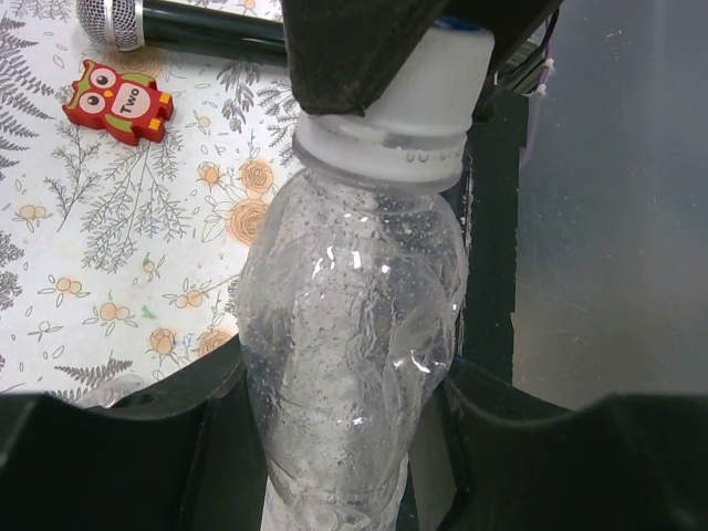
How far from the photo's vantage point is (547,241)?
17.30 inches

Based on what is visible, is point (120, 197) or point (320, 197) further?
point (120, 197)

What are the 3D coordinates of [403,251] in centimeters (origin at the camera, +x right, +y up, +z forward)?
(1.0, 0.3, 7.9)

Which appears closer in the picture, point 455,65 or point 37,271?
point 455,65

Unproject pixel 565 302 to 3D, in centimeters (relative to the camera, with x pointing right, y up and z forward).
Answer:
(21.9, -3.3, 42.9)

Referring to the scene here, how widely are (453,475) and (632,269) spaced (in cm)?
48.6

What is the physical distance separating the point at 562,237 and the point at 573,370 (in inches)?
5.27

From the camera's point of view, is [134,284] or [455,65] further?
[134,284]

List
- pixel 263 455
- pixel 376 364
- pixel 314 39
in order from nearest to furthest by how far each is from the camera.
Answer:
pixel 314 39 → pixel 376 364 → pixel 263 455

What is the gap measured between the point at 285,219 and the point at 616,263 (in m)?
0.483

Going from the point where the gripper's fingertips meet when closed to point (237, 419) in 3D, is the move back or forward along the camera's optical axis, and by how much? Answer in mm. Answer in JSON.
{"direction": "back", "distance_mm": 60}

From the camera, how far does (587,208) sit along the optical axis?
0.465m

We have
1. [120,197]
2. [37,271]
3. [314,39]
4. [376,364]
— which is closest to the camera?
[314,39]

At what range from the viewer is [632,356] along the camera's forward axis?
1.433 ft

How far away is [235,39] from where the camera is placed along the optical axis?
35.9cm

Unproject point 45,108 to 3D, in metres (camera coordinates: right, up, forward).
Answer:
(-0.234, 0.126, 0.335)

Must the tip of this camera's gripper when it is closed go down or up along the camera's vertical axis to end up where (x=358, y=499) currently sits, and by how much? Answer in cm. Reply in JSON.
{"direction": "down", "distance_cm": 3.3}

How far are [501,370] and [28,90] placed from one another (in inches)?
17.97

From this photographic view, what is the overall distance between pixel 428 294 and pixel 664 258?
0.524 meters

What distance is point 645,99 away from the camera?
532 millimetres

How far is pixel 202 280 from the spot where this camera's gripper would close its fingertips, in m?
0.219

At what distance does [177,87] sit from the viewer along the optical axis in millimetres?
368

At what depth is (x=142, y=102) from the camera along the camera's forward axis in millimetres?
338

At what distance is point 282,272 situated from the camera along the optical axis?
0.080 metres

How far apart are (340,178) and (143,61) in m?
0.376

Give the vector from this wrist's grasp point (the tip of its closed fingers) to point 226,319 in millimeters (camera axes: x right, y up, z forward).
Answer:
(-91, -21, 188)

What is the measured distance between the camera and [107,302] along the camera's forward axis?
0.317 metres
